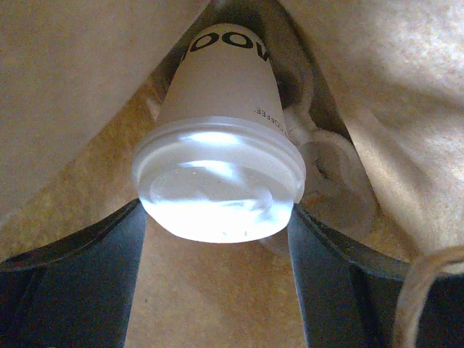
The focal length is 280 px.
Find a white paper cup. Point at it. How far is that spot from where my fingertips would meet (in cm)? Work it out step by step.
Where the fingertips would meet: at (219, 209), depth: about 14.9 cm
White paper cup: at (220, 172), depth: about 12.0 cm
Ahead = object depth - fingertip depth = 12.0 - 14.9 = -2.9 cm
Right of the fingertips: about 0.1 cm
Down from the fingertips: about -1.9 cm
Straight-line distance = sqrt(ahead^2 + right^2 + down^2) = sqrt((-2.9)^2 + 0.1^2 + (-1.9)^2) = 3.5 cm
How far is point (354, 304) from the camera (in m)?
0.069
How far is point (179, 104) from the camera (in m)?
0.137
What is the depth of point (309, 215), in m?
0.122
